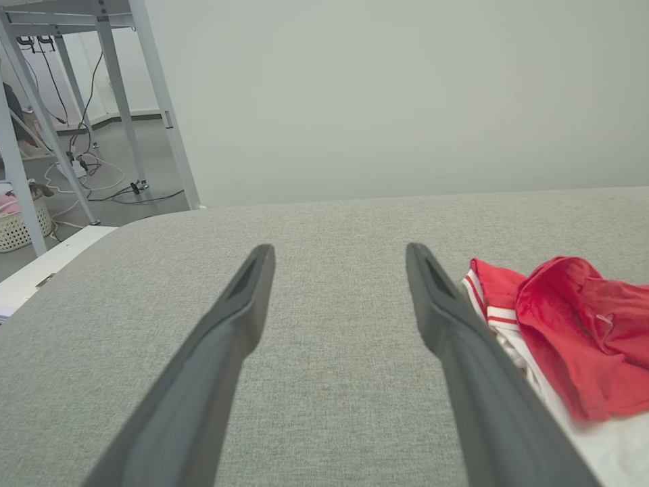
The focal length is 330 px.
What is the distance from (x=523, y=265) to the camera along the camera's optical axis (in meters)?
0.307

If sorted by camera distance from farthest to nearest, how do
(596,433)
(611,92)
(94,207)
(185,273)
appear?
(94,207), (611,92), (185,273), (596,433)

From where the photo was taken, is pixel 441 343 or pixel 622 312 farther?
pixel 622 312

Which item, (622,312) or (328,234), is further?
(328,234)

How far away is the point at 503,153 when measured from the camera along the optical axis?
0.650 m

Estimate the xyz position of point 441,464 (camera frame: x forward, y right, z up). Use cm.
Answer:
(18.6, 6.6, -12.5)

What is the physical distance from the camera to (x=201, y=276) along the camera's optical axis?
1.106 ft

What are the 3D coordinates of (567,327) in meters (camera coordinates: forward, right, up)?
(0.223, 0.167, -0.058)

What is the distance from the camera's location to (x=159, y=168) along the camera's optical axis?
1.828 m

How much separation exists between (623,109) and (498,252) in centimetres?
53.7

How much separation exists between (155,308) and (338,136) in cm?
48.5

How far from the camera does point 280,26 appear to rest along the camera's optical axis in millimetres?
555

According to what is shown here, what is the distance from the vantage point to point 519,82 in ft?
1.886

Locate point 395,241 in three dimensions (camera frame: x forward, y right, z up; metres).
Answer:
(0.359, 0.078, 0.003)

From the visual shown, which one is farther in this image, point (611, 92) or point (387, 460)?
point (611, 92)

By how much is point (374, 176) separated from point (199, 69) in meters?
0.401

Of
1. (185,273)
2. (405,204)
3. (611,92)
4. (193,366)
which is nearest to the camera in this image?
(193,366)

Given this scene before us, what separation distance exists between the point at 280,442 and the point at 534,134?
69.5cm

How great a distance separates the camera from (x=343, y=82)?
0.598 m

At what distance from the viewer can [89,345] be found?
27.8 cm

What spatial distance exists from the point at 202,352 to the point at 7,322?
413mm

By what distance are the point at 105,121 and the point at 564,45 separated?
3316 millimetres

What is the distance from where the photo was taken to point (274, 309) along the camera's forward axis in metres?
0.288
